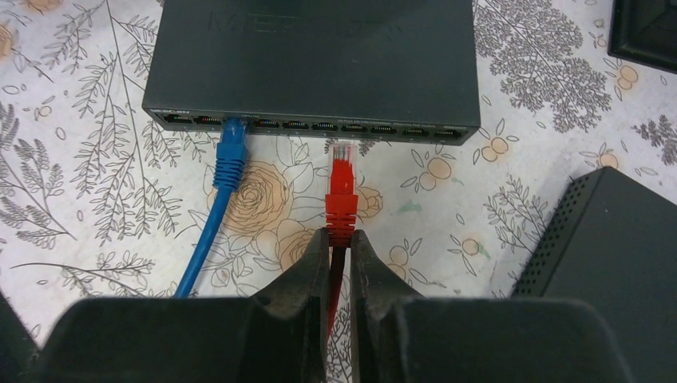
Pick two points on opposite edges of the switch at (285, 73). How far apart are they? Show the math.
Physical size ≈ 15.8 cm
Edges: (149, 73), (477, 73)
Size in pixels = 477 - 149 = 328 px
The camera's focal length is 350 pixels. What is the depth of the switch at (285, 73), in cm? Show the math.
Depth = focal length × physical size / size in pixels = 350 × 15.8 / 328 = 16.9 cm
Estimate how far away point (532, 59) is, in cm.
20.1
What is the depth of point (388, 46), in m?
0.17
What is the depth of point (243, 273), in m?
0.16
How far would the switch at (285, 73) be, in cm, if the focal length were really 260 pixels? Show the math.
Depth = focal length × physical size / size in pixels = 260 × 15.8 / 328 = 12.5 cm
